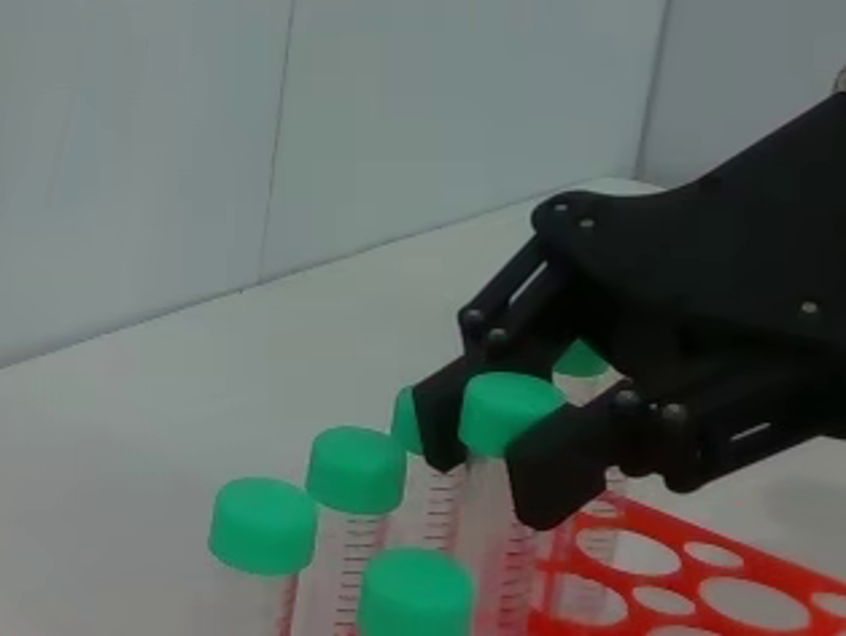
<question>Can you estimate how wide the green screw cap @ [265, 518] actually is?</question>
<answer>The green screw cap @ [265, 518]: about 1.9cm.</answer>
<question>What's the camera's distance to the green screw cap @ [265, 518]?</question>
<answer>I'd estimate 31.8cm.</answer>
